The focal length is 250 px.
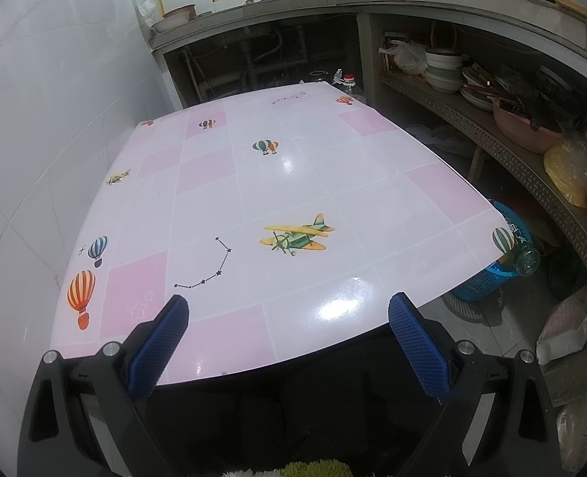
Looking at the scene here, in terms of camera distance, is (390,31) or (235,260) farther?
(390,31)

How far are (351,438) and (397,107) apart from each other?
1352mm

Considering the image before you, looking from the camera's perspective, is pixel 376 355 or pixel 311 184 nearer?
pixel 376 355

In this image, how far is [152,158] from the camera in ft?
1.409

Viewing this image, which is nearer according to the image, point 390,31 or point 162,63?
point 390,31

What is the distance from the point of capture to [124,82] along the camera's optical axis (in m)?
0.591

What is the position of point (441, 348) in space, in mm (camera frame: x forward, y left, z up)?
(66, -49, -36)

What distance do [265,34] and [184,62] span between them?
54.5 cm

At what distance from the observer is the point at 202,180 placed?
34.0 centimetres

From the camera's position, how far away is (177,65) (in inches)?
42.45

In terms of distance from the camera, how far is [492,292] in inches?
23.12

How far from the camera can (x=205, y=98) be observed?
145.7cm

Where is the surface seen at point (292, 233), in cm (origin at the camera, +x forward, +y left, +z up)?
(24.6, 0.1, 0.5)

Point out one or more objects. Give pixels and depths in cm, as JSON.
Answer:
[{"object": "basket", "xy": [488, 282], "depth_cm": 47.1}, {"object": "pink patterned table", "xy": [223, 196], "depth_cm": 30.4}]

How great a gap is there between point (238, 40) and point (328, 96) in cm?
97.2

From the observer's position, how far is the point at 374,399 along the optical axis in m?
0.153

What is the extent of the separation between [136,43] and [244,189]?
102.2cm

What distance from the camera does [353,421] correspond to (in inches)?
5.77
